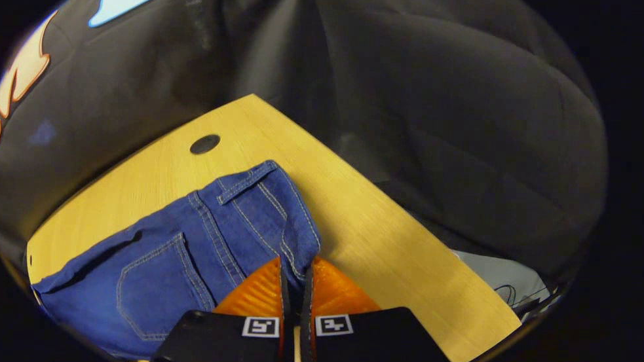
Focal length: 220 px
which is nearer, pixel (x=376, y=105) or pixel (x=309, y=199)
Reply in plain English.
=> Pixel (x=309, y=199) is closer.
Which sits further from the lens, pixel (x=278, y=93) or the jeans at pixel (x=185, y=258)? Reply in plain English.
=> Pixel (x=278, y=93) is the farther one.
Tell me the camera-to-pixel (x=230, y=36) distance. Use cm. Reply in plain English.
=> Close to 31.4 centimeters.
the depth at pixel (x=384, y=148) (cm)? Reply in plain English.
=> Roughly 62.5 centimeters from the viewpoint.
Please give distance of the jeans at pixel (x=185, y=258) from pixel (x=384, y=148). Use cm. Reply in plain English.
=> My estimate is 60.6 centimeters.
